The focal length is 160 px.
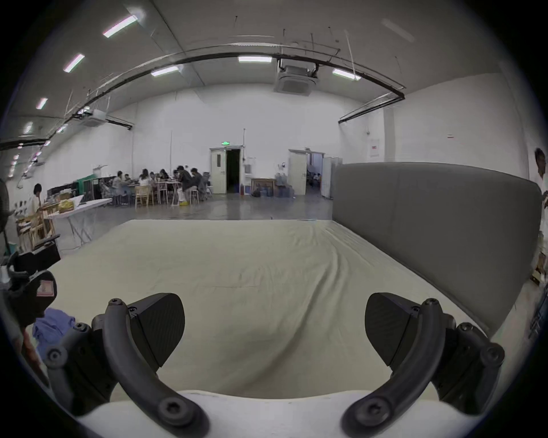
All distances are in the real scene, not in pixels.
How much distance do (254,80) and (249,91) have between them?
60.7 centimetres

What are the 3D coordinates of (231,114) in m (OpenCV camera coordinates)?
(-1.932, -4.739, 6.168)

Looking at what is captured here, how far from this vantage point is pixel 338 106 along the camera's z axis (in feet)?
21.601

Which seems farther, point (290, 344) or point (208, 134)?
point (208, 134)

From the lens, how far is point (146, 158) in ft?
19.650

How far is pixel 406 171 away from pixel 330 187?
6490 mm

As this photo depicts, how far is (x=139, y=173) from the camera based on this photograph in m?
6.112

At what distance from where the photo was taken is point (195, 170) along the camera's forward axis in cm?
491.1

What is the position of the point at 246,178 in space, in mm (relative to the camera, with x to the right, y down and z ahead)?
(-1211, -1782, 6944)

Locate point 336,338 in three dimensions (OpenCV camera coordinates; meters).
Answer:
(0.159, 0.302, 0.322)

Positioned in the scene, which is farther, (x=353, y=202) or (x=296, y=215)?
(x=296, y=215)

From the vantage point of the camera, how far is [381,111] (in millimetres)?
5720

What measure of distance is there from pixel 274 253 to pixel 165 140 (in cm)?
826.5

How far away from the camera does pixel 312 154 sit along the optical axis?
759.5cm

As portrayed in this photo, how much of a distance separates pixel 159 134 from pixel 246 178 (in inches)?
196.24

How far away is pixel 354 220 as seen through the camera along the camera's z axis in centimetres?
108.2

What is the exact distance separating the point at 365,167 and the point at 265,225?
823 mm

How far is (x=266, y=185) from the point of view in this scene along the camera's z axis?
6.833 metres

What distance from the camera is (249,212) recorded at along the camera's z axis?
4.149m

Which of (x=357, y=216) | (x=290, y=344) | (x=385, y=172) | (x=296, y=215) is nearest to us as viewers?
(x=290, y=344)

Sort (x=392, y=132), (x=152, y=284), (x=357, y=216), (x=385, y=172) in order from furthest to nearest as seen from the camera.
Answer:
(x=392, y=132) → (x=357, y=216) → (x=385, y=172) → (x=152, y=284)

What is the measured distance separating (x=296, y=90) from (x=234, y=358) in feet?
16.369

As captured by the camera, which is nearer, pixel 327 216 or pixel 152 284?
pixel 152 284
